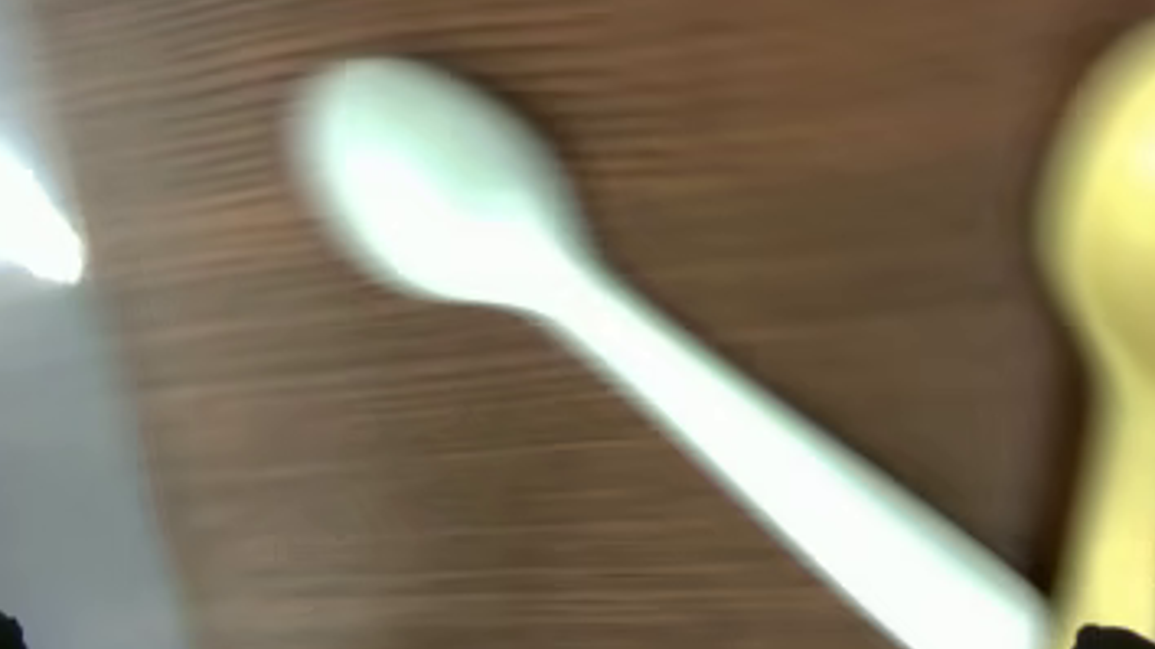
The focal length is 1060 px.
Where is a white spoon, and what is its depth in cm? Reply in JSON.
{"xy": [435, 177], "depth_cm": 18.6}
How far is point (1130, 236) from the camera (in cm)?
16.9
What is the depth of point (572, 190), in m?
0.185
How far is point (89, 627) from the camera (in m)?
0.214
